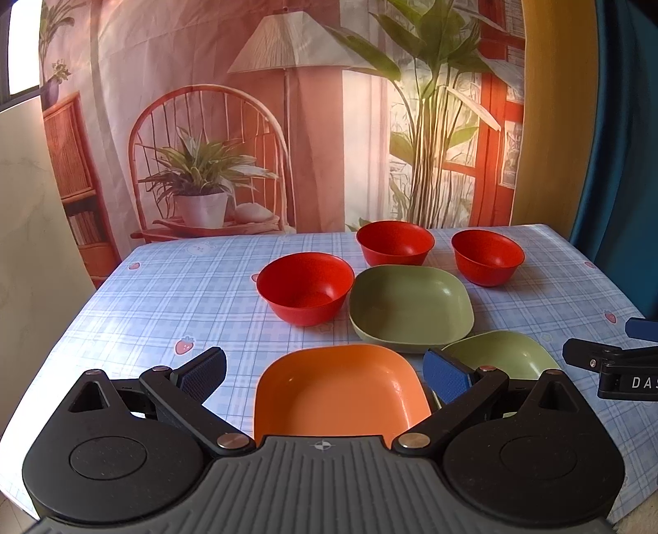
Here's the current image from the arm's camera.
At which pixel can you see an orange plate, and how far away, in millimetres? Not visible? Then just say "missing".
column 339, row 390, 266 mm
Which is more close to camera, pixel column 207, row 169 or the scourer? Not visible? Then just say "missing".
missing
Say which is nearer to the lens: pixel column 388, row 414 or pixel column 450, row 504.
pixel column 450, row 504
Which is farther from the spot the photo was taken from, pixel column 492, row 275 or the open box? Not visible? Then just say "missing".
missing
